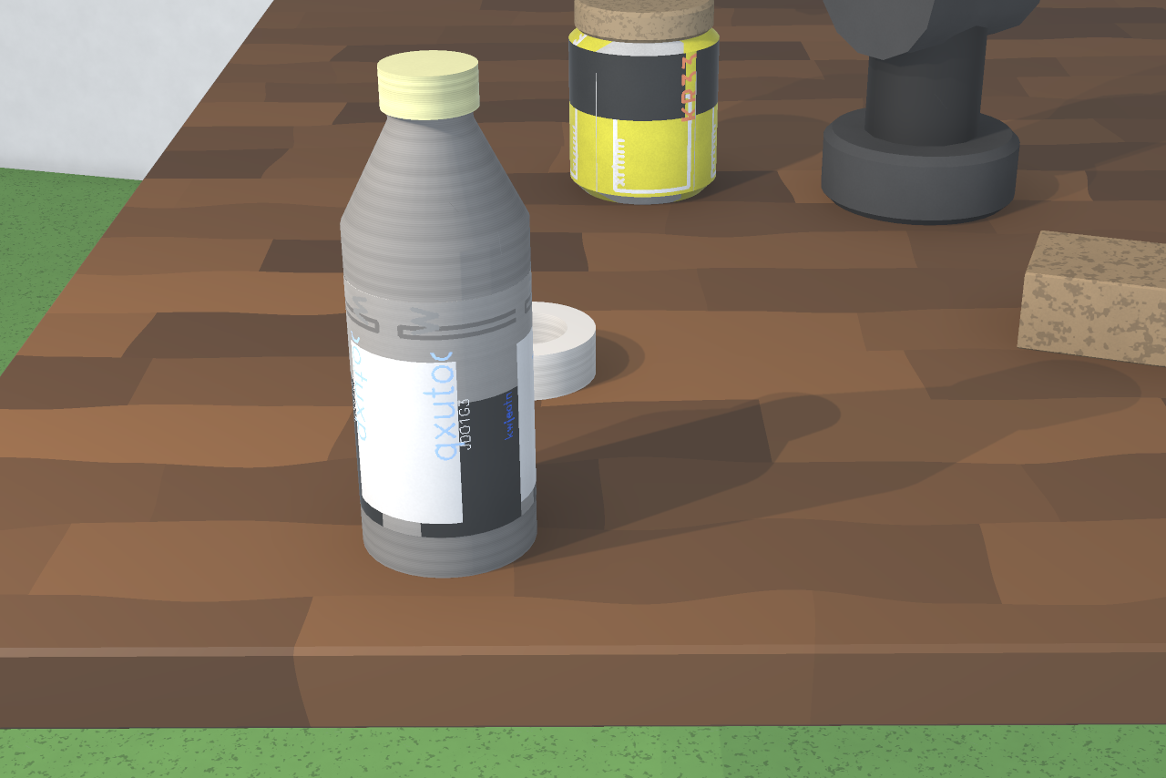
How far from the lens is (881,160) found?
33.09 inches

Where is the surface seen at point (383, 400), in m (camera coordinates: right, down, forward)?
(-0.062, 0.004, 0.537)

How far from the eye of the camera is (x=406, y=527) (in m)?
0.553

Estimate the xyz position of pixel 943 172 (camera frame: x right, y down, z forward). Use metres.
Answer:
(0.173, -0.104, 0.834)

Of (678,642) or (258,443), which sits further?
(258,443)

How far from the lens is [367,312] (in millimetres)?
527

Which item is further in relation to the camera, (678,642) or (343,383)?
(343,383)

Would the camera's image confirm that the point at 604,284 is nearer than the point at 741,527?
No

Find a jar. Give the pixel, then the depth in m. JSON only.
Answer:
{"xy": [643, 98], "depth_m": 0.851}

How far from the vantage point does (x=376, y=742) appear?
6.025 feet

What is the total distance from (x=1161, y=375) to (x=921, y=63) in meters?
0.218

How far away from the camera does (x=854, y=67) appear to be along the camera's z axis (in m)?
1.113

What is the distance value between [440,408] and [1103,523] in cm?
23.0

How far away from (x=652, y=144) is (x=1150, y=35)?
19.36 inches

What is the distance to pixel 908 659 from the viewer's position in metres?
0.523

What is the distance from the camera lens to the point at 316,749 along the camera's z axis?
1828mm

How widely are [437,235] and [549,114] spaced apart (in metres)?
0.529

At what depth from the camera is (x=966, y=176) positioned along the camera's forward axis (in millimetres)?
837
